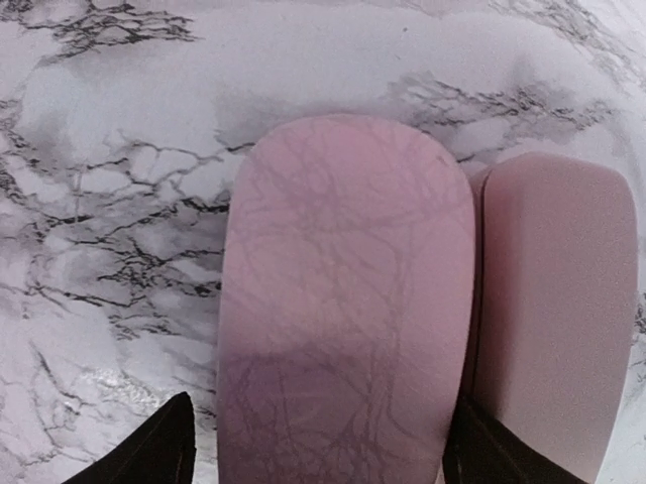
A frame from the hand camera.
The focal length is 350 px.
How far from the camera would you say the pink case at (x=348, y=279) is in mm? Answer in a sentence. From the viewpoint of this photo, the pink case at (x=348, y=279) is 75 mm away.
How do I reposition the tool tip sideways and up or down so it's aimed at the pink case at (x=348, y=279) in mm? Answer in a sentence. Aiming the tool tip at the pink case at (x=348, y=279) without moving forward requires 6 mm to the right and 47 mm up.
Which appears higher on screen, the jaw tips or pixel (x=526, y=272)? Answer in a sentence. In the photo, pixel (x=526, y=272) appears higher than the jaw tips.
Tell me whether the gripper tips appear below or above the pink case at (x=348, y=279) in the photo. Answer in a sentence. In the photo, the gripper tips are below the pink case at (x=348, y=279).
